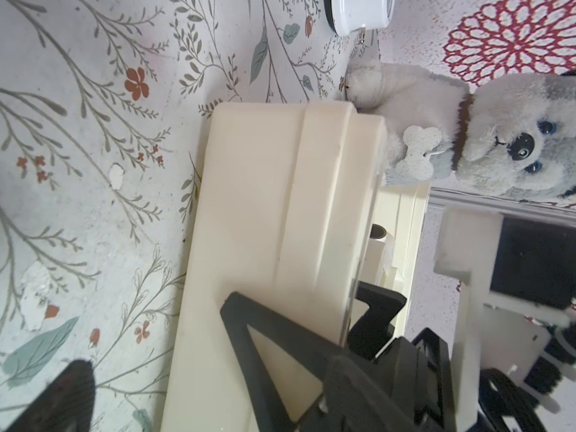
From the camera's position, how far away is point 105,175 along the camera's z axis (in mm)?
133

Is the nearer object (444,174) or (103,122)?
(103,122)

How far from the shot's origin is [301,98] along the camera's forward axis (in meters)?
0.306

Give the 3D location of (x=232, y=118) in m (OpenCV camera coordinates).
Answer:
(-0.031, -0.050, 0.172)

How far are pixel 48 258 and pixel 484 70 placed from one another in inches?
26.28

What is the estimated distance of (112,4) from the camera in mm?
116

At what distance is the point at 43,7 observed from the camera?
94mm

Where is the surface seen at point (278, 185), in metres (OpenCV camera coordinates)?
(-0.006, -0.015, 0.165)

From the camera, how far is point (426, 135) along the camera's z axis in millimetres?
369

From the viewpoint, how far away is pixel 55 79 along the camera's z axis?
0.334 ft

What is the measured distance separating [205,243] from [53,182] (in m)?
0.088

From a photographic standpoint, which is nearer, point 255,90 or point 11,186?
point 11,186

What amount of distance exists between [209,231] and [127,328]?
67 mm

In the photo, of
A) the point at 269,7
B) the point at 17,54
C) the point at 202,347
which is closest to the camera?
the point at 17,54

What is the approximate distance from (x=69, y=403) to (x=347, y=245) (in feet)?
0.379

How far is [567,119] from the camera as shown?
0.341 m

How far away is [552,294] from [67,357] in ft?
0.657

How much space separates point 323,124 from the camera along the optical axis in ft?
0.512

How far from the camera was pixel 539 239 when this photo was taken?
153mm

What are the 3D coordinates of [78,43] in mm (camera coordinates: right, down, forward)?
(-80, -62, 107)

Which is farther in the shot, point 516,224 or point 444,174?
point 444,174

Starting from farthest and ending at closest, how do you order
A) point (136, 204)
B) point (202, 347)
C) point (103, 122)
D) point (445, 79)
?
1. point (445, 79)
2. point (202, 347)
3. point (136, 204)
4. point (103, 122)

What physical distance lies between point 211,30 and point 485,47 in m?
0.518
